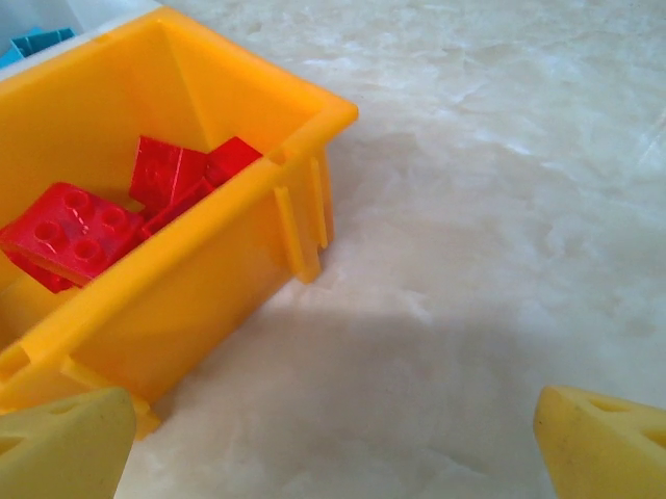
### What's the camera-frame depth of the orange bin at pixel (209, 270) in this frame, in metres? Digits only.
0.134

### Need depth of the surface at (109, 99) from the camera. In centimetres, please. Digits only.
17.5

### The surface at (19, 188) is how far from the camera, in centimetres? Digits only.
16.5

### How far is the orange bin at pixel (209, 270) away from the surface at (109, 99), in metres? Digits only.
0.101

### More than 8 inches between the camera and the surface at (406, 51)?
yes

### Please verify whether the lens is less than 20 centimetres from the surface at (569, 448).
yes

